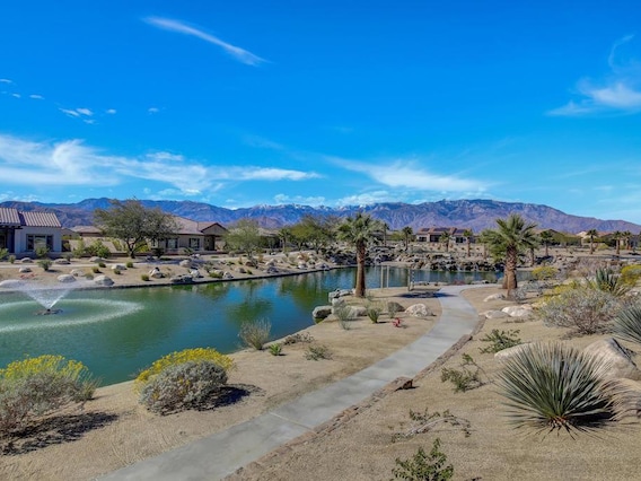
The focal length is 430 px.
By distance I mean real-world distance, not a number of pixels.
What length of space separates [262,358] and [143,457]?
6857mm

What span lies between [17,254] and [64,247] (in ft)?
32.4

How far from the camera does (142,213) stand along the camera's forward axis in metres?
56.9

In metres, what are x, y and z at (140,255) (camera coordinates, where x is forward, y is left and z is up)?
(60.11, 25.12, -2.14)

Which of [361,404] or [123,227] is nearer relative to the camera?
[361,404]

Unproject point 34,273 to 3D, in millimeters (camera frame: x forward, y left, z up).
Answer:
(38146, 25269, -2953)

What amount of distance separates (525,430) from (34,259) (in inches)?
2226

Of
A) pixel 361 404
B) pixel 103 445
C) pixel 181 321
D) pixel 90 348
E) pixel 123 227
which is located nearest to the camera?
pixel 103 445

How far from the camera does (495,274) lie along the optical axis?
64.0 meters

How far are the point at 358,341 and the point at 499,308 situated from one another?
1119 centimetres

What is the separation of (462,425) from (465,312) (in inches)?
653

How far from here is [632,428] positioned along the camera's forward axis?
19.7 ft

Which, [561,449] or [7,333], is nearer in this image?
[561,449]

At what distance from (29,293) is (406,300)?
28507mm

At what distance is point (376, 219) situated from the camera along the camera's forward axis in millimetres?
31240

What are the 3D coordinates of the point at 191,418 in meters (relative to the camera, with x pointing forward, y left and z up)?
(8.51, 2.56, -3.52)

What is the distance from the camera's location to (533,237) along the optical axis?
3015 centimetres

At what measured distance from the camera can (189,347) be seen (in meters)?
18.7

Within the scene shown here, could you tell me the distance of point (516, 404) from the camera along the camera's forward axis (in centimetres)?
713

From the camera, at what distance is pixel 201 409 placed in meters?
8.99

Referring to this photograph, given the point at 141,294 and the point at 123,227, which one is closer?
the point at 141,294

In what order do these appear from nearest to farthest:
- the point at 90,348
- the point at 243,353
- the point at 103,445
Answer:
the point at 103,445, the point at 243,353, the point at 90,348

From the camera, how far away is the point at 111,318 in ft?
79.1
